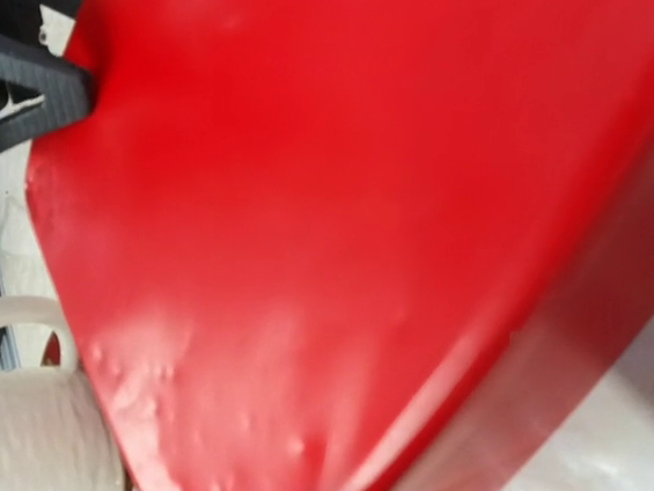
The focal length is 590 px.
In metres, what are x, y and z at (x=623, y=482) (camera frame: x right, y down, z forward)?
(0.064, 0.051, 0.114)

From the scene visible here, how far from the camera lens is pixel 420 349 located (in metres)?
0.077

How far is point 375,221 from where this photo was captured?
84 millimetres

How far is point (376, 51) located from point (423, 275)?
0.035 meters

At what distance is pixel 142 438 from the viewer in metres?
0.130

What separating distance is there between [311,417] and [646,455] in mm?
74

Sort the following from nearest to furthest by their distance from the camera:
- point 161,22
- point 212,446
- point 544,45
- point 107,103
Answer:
point 544,45 < point 212,446 < point 161,22 < point 107,103

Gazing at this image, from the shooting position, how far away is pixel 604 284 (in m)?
0.078

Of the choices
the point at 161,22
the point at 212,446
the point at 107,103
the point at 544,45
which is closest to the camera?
the point at 544,45

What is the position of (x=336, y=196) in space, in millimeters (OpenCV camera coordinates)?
(1, -8, 90)

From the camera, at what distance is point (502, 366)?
2.95 inches

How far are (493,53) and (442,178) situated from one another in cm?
1.7

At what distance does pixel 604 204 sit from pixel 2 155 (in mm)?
621

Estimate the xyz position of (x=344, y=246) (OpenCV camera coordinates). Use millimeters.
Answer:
(3, 0, 88)

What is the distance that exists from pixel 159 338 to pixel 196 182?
1.41 inches

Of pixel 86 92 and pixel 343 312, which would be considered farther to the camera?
pixel 86 92

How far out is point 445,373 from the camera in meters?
0.075

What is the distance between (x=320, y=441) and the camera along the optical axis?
89mm

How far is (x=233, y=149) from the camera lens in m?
0.115

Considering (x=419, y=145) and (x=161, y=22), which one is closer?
(x=419, y=145)

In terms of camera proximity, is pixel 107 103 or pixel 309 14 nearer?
pixel 309 14

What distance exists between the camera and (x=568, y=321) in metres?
0.078

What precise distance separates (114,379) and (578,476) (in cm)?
11.4
